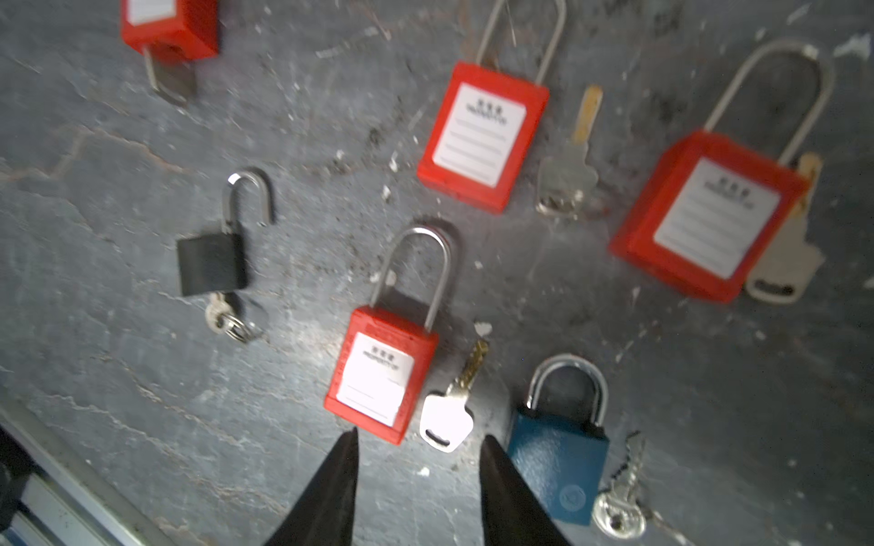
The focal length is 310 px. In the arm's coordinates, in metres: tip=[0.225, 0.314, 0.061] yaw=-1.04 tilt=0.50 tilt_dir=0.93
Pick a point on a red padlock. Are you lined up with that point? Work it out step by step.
Red padlock: pixel (380, 373)
Spot straight below the gripper: (438, 383)
Gap right in the image ≈ -0.022 m
Gap up in the image ≈ 0.010 m
Image right, in the arm's axes = (cos(yaw), sin(yaw)) = (cos(-1.04), sin(-1.04)) = (0.506, -0.862)
Image up, in the arm's axes = (-sin(yaw), cos(yaw)) = (0.862, 0.506)
Move = gap right × image right + gap up × image up = -0.022 × (0.506, -0.862) + 0.010 × (0.862, 0.506) = (-0.003, 0.024) m
Target = tip + move = (0.225, 0.314) + (-0.003, 0.024) = (0.222, 0.338) m
Length of the move = √((-0.003)² + 0.024²) = 0.024 m
Lined up (within 0.02 m)? 0.024 ≥ 0.02, so no
